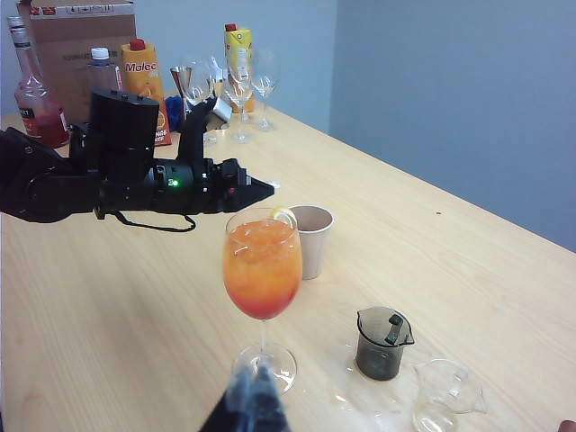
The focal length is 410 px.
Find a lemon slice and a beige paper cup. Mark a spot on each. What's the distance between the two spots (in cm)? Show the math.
Lemon slice: pixel (276, 215), depth ≈ 39.8 cm
Beige paper cup: pixel (315, 220), depth ≈ 61.3 cm
Difference in the image plane ≈ 5.0 cm
Depth difference = 61.3 - 39.8 = 21.5 cm
Straight-line distance = sqrt(difference in the image plane^2 + depth difference^2) = sqrt(5.0^2 + 21.5^2) = 22.1 cm
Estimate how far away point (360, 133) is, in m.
2.333
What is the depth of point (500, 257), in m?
0.663
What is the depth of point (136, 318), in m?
0.541
